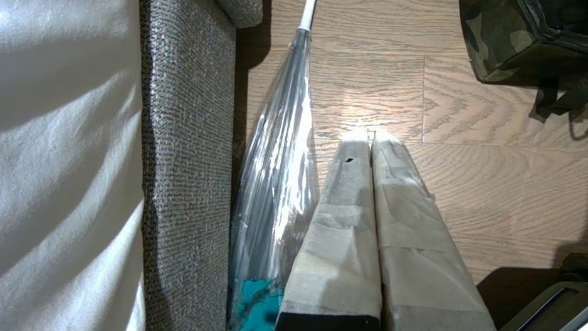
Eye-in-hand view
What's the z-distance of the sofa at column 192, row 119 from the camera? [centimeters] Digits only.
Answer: 34.1
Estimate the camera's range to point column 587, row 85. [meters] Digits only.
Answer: 0.475
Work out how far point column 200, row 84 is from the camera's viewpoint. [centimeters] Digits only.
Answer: 35.1
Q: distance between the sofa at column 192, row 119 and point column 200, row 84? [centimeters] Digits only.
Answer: 3.3
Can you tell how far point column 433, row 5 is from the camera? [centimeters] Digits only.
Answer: 57.7
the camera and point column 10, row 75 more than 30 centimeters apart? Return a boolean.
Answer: false
